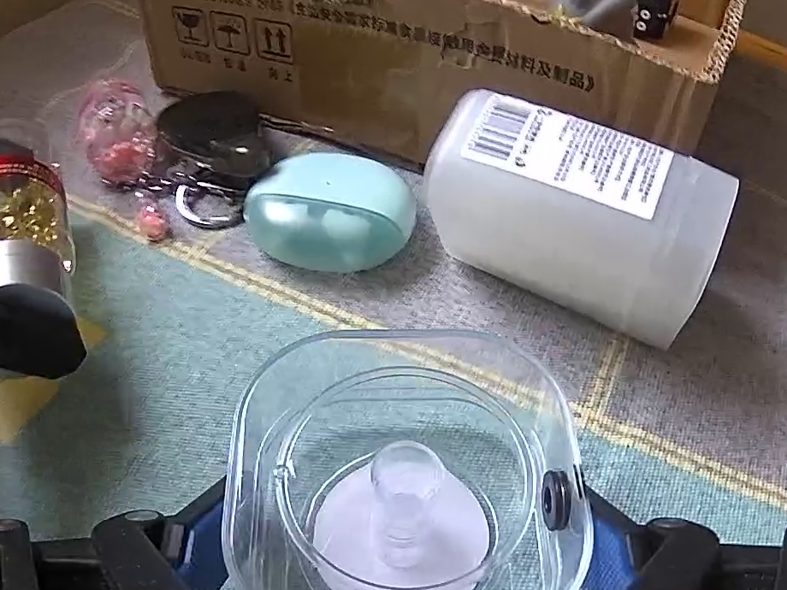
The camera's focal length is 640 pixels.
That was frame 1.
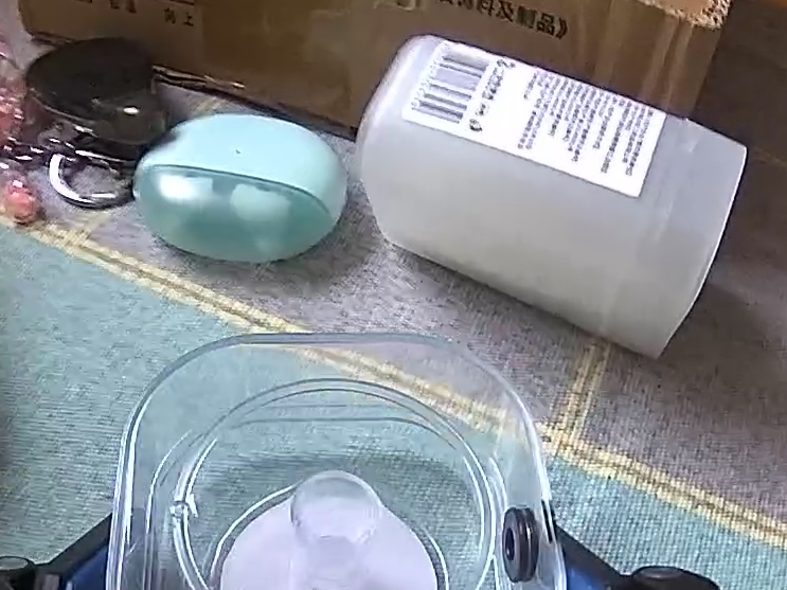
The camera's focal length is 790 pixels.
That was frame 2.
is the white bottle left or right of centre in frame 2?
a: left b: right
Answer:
b
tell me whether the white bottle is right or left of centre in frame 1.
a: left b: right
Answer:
b
